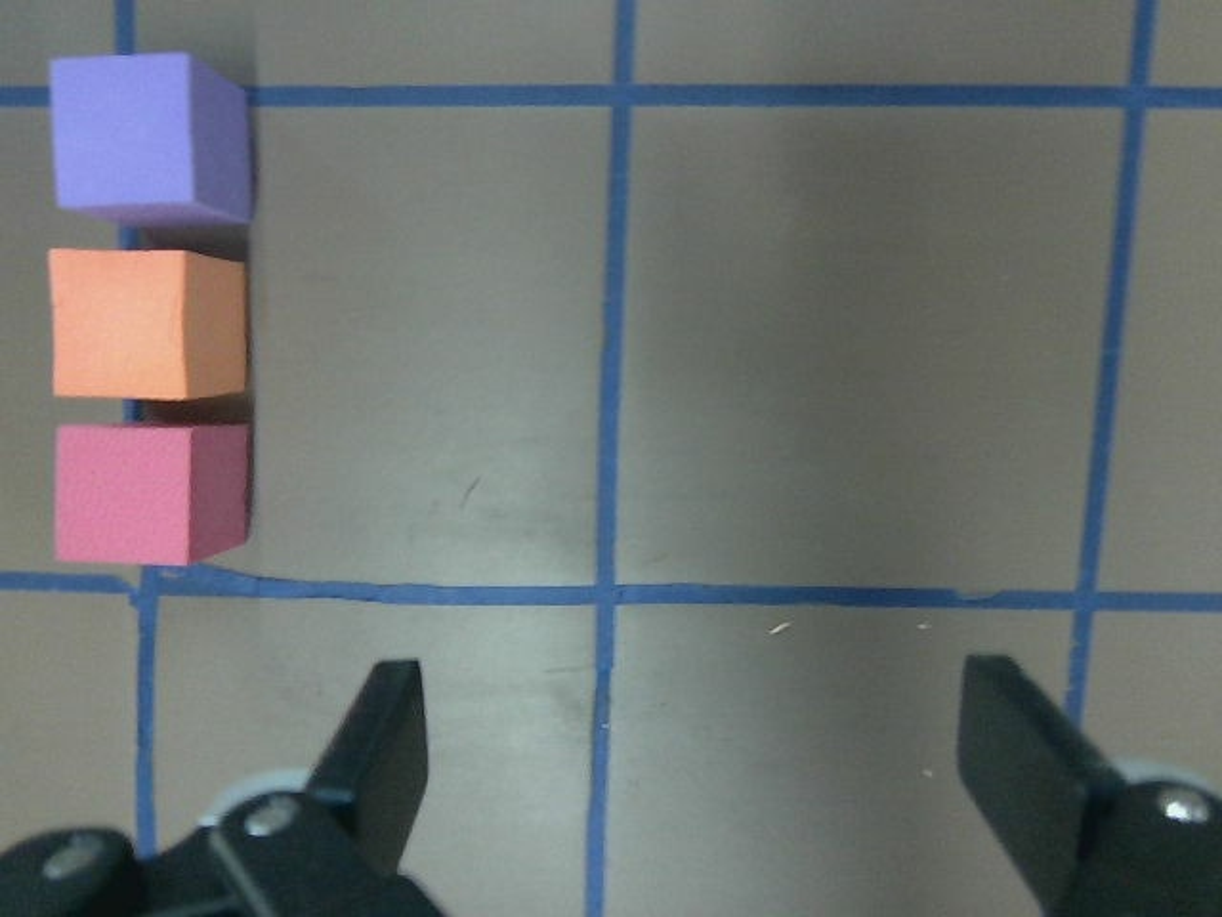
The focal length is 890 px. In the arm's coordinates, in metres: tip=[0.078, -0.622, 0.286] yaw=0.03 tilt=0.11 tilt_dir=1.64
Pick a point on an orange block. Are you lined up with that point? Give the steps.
Orange block: at (149, 323)
Spot straight below the gripper: (667, 480)
Error right in the image ≈ -0.220 m
Error up in the image ≈ 0.078 m
Image right, in the arm's axes = (cos(yaw), sin(yaw)) = (cos(0.03), sin(0.03)) = (1.000, 0.030)
Image up, in the arm's axes = (-sin(yaw), cos(yaw)) = (-0.030, 1.000)
Move = error right × image right + error up × image up = -0.220 × (1.000, 0.030) + 0.078 × (-0.030, 1.000) = (-0.222, 0.071) m
Goal = tip + move = (0.078, -0.622) + (-0.222, 0.071) = (-0.144, -0.551) m
Distance to move = √((-0.222)² + 0.071²) = 0.233 m
Lined up (within 0.02 m)? 0.233 ≥ 0.02, so no
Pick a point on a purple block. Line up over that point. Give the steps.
Purple block: at (149, 128)
Spot straight below the gripper: (667, 480)
Error right in the image ≈ -0.210 m
Error up in the image ≈ 0.155 m
Image right, in the arm's axes = (cos(yaw), sin(yaw)) = (cos(0.03), sin(0.03)) = (1.000, 0.030)
Image up, in the arm's axes = (-sin(yaw), cos(yaw)) = (-0.030, 1.000)
Move = error right × image right + error up × image up = -0.210 × (1.000, 0.030) + 0.155 × (-0.030, 1.000) = (-0.215, 0.149) m
Goal = tip + move = (0.078, -0.622) + (-0.215, 0.149) = (-0.137, -0.473) m
Distance to move = √((-0.215)² + 0.149²) = 0.262 m
Lined up already (within 0.02 m)? 0.262 ≥ 0.02, so no
